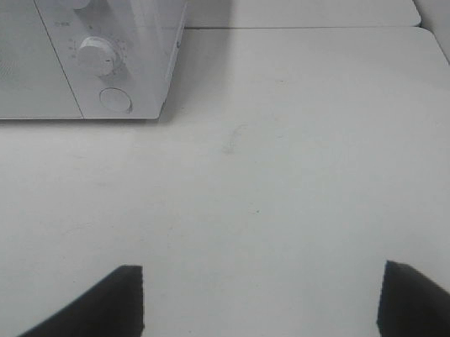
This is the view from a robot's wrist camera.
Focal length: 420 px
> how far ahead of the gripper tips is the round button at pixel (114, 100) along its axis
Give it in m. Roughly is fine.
0.40
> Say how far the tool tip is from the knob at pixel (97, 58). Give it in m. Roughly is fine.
0.39
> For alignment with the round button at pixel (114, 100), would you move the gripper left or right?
left
